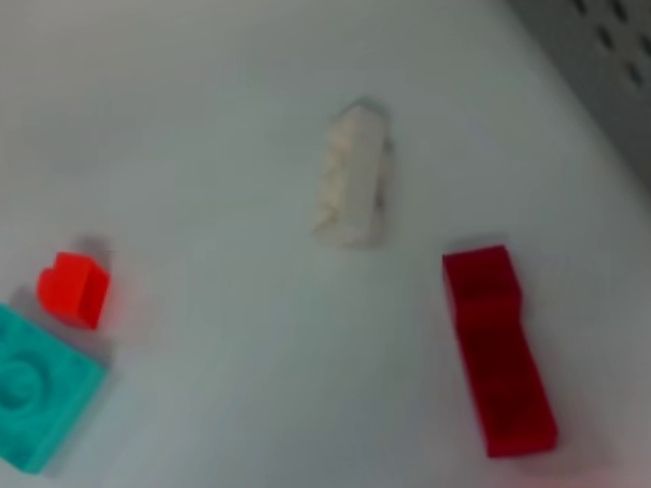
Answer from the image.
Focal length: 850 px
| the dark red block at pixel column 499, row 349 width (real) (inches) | 0.6 |
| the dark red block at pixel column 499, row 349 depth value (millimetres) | 202 |
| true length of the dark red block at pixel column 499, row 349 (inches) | 2.0 |
